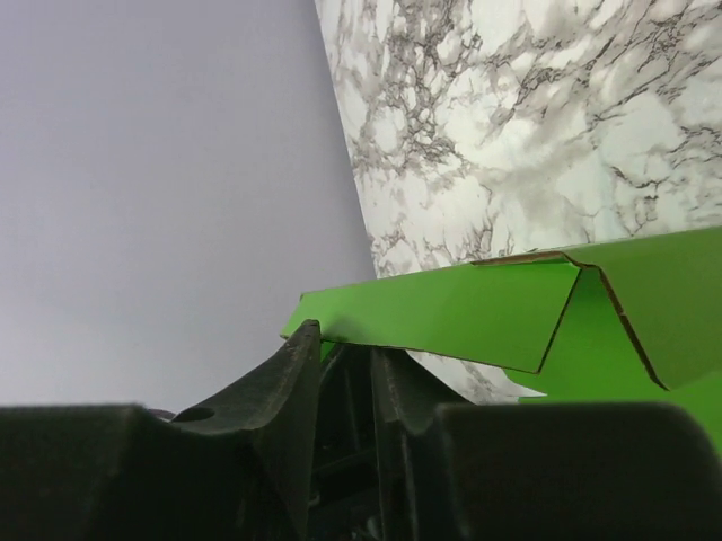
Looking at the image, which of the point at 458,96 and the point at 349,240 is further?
the point at 349,240

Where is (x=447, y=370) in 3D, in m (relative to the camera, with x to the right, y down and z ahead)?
(0.097, 0.113, 0.515)

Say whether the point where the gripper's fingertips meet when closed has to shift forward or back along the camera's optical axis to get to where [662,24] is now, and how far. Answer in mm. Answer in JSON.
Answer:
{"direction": "forward", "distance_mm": 30}

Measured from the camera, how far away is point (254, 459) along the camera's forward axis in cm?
6.6

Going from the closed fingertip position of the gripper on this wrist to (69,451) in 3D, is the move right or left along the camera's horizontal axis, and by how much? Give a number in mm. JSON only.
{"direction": "left", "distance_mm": 16}

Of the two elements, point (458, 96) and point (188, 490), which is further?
point (458, 96)

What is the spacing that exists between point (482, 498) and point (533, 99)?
10.93 inches

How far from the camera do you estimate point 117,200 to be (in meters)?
0.67

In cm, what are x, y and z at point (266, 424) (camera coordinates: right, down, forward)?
(-1.6, 2.5, 7.3)

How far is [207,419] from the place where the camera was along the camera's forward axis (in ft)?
0.24

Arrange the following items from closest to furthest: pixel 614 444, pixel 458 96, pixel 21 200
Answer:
pixel 614 444 < pixel 458 96 < pixel 21 200

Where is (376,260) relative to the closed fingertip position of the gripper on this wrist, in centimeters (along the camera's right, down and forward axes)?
(2.5, -3.9, 55.8)

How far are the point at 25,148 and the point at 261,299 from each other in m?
0.41

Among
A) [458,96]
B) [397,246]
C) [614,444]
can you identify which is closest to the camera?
[614,444]

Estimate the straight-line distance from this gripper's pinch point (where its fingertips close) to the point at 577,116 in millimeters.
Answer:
179

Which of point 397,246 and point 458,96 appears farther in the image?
point 397,246

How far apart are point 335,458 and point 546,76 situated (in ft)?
0.79

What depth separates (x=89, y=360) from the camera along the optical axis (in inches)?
26.14

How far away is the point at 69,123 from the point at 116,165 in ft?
0.29

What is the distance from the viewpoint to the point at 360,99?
586mm

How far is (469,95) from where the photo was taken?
0.33m

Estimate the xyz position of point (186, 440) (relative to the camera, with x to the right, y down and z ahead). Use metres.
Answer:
(-0.017, 0.016, 0.043)

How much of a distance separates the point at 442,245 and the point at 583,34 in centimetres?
24.6

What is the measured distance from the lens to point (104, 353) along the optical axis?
668 mm

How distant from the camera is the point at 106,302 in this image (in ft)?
2.19

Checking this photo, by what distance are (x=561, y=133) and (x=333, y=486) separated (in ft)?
0.77

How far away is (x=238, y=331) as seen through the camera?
0.71 metres
